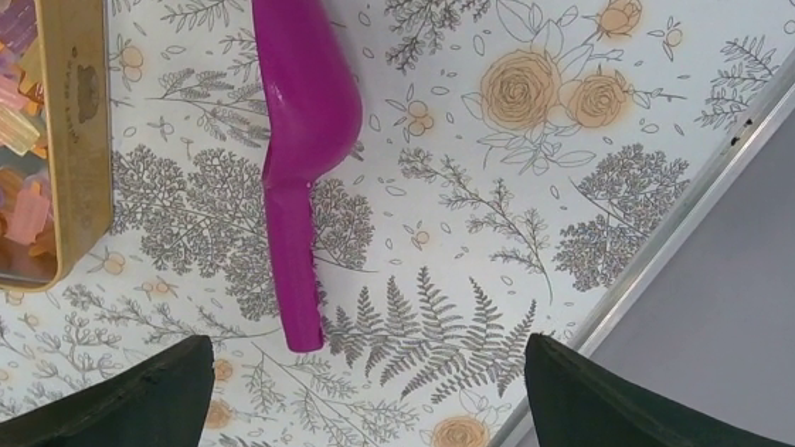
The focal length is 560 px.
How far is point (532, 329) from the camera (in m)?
0.350
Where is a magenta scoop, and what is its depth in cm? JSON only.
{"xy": [306, 77], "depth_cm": 22.9}
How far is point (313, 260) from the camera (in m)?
0.325
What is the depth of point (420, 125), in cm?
28.7
